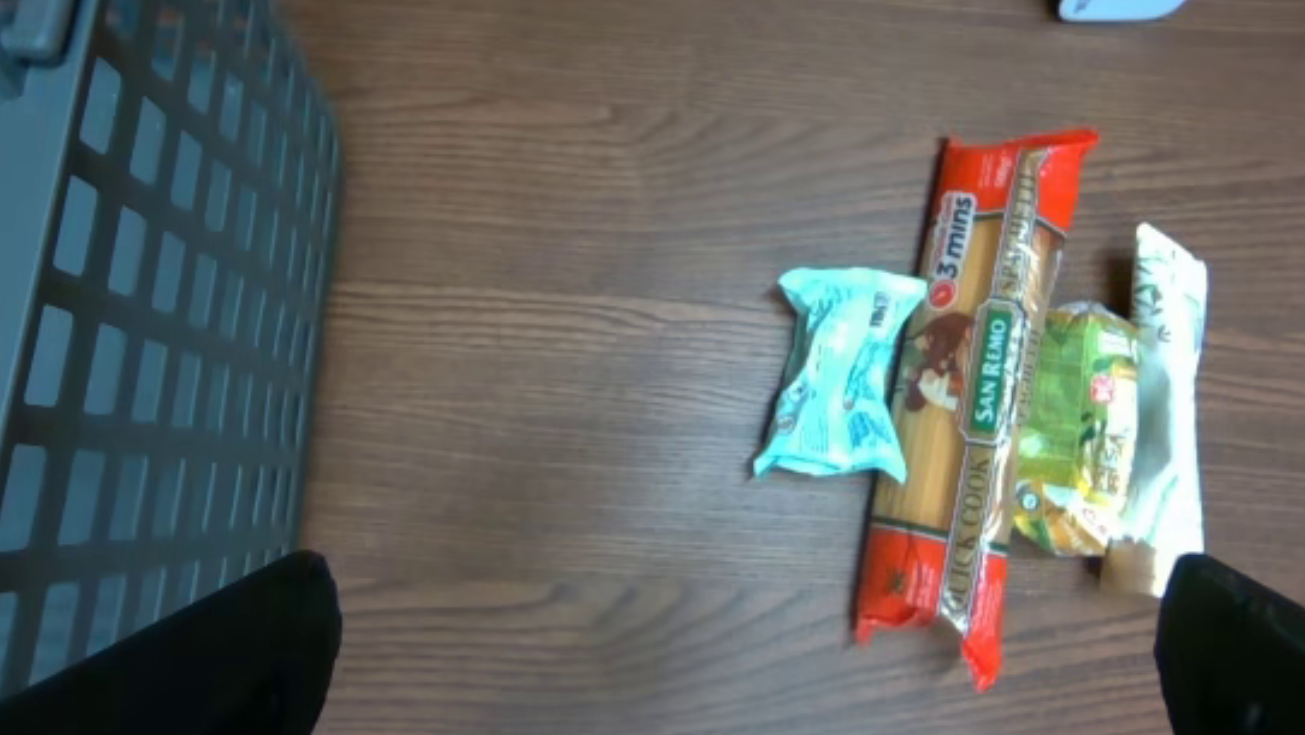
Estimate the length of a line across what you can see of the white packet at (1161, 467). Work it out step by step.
Real span ≈ 20.1 cm
Opposite edges: (1149, 593), (1184, 250)
Span in the image = sqrt((1184 - 1149)^2 + (593 - 250)^2) = 345 px
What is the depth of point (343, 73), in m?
0.474
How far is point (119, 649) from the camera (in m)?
0.071
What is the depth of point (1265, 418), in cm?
48.6
